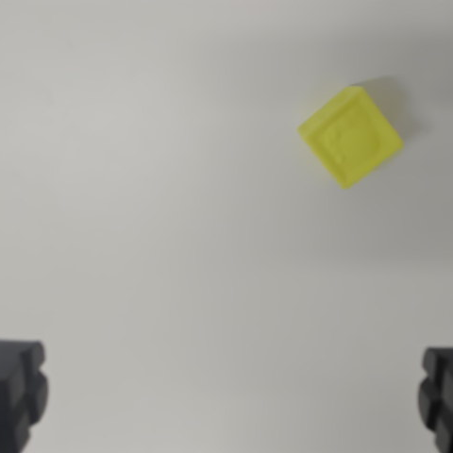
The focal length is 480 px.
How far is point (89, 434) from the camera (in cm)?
51.4
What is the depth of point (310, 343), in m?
0.47
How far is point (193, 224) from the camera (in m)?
0.43
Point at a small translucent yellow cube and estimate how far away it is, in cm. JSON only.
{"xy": [349, 134], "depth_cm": 35.7}
